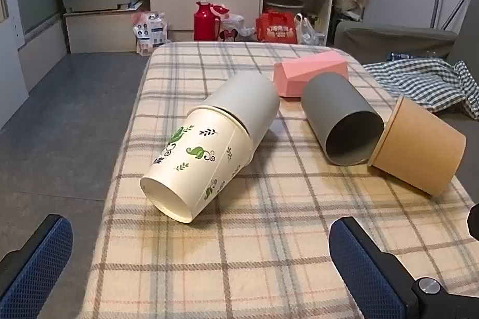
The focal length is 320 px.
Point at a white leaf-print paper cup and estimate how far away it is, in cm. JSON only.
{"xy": [199, 165], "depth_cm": 24.3}
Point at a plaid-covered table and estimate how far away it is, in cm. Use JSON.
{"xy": [238, 292], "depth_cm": 20.8}
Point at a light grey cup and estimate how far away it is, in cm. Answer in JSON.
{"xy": [248, 98], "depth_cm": 30.9}
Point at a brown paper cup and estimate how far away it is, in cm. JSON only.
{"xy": [419, 145], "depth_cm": 24.4}
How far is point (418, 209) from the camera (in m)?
0.263
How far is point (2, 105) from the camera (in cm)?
127.1
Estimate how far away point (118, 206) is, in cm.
27.5
